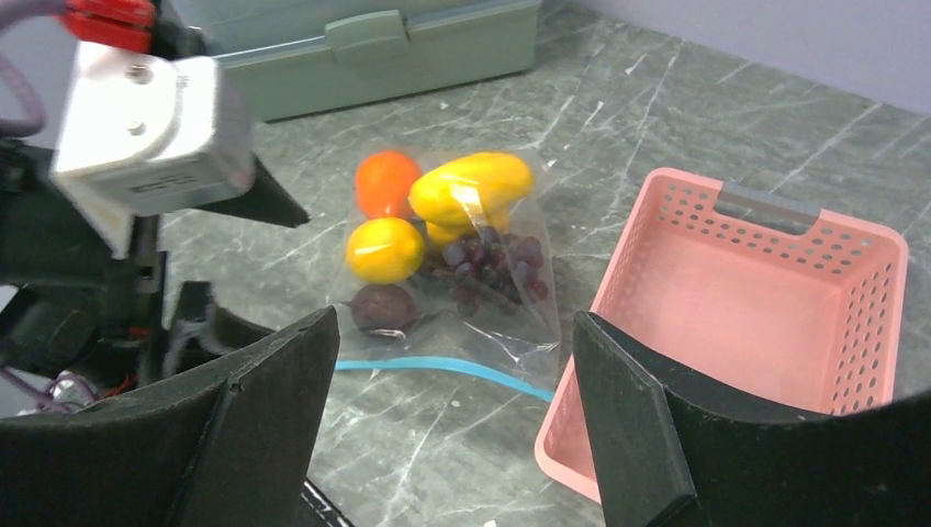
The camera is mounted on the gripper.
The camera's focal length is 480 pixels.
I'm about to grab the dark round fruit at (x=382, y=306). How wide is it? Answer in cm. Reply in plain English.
The dark round fruit at (x=382, y=306) measures 4.1 cm across.
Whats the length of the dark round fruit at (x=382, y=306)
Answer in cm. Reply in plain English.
Based on the photo, the length of the dark round fruit at (x=382, y=306) is estimated at 6.3 cm.
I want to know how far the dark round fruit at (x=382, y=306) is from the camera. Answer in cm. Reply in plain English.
The distance from the camera to the dark round fruit at (x=382, y=306) is 45.3 cm.
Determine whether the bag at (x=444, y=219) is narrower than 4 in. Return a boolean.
False
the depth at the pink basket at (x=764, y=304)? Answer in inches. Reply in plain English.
The distance between the lens and the pink basket at (x=764, y=304) is 17.8 in.
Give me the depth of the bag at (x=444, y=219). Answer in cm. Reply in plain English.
Seen from the camera, the bag at (x=444, y=219) lies at a depth of 43.6 cm.
